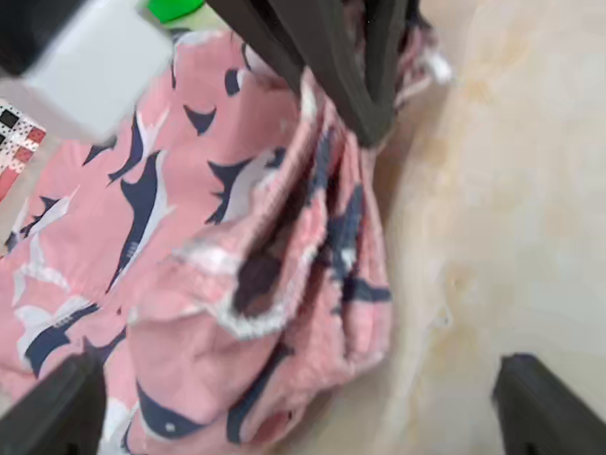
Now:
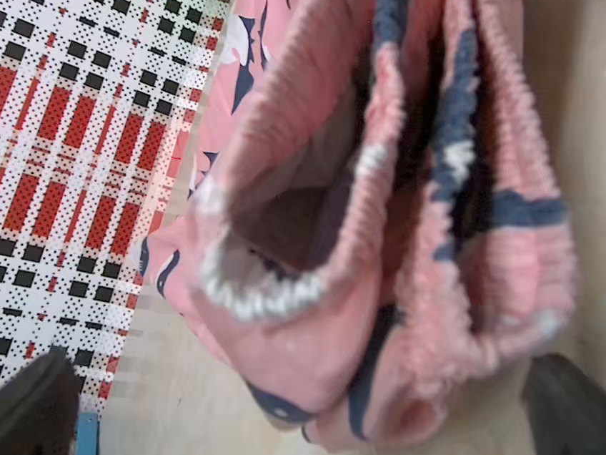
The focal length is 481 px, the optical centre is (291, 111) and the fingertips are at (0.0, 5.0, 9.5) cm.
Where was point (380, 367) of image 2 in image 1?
[269, 383]
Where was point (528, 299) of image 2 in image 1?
[365, 344]
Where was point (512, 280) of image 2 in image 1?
[358, 333]
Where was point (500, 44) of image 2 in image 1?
[370, 194]
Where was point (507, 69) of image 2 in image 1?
[372, 209]
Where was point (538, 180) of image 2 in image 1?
[379, 276]
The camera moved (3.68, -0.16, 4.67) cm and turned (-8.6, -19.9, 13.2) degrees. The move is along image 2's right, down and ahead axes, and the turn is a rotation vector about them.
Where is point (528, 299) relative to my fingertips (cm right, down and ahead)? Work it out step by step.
In image 1: (365, 344)
Lens distortion: small, but non-square pixels can throw off triangulation
Estimated depth ≈ 8.3 cm
Right of the camera ≈ 4.1 cm
Down from the camera ≈ 3.1 cm
From the fingertips = (right, down, depth) - fingertips = (4.1, 3.1, 8.3) - (0.0, 5.0, 9.5) = (4.1, -1.9, -1.2) cm
Between the fingers? no
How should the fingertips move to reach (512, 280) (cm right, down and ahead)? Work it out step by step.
In image 1: (358, 333)
Lens distortion: small, but non-square pixels can throw off triangulation
Estimated depth ≈ 8.6 cm
Right of the camera ≈ 4.0 cm
Down from the camera ≈ 2.8 cm
From the fingertips = (right, down, depth) - fingertips = (4.0, 2.8, 8.6) - (0.0, 5.0, 9.5) = (4.0, -2.2, -0.9) cm
Between the fingers? no
